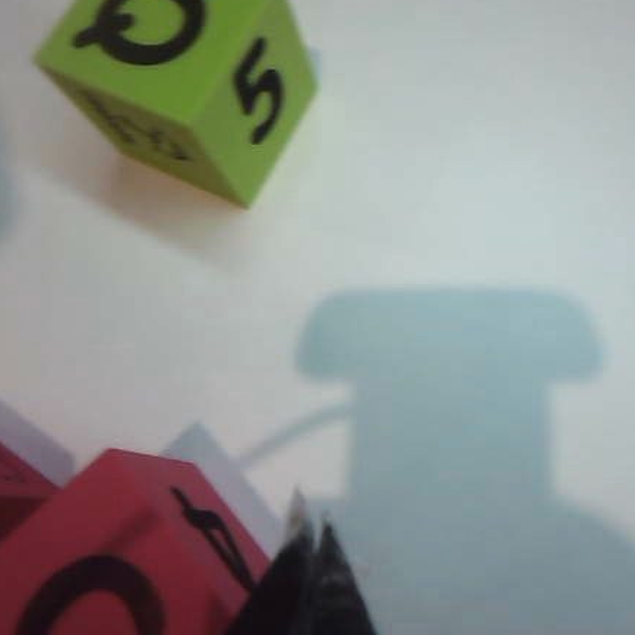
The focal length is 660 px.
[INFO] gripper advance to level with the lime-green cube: 5 in
